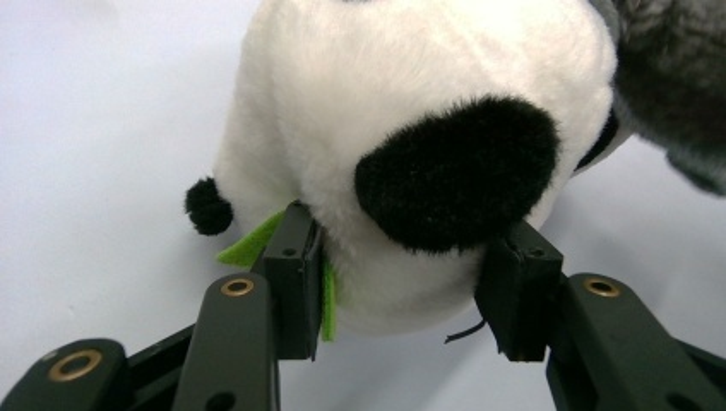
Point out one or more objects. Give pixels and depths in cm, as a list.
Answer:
- green felt leaf (250, 245): 11.8 cm
- panda (411, 88): 8.9 cm

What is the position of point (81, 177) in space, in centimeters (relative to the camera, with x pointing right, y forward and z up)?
(-12.6, 16.5, 1.3)

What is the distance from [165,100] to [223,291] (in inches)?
7.11

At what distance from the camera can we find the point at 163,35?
241mm

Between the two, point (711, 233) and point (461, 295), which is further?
point (711, 233)

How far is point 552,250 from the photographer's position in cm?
7.6

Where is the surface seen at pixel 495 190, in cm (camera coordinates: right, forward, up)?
(2.6, 7.3, 0.3)

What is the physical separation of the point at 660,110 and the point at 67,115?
26.3cm

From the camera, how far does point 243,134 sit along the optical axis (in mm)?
106

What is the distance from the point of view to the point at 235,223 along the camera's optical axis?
17.3 cm

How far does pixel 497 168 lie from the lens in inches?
2.81

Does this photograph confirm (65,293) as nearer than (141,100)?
Yes

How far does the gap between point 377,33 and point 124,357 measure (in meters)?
0.09

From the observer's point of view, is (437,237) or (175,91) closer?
(437,237)

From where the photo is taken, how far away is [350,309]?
0.10 meters

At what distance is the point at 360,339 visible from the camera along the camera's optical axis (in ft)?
0.52

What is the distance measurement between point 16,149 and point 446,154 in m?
0.19

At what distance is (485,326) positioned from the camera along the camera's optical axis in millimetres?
181
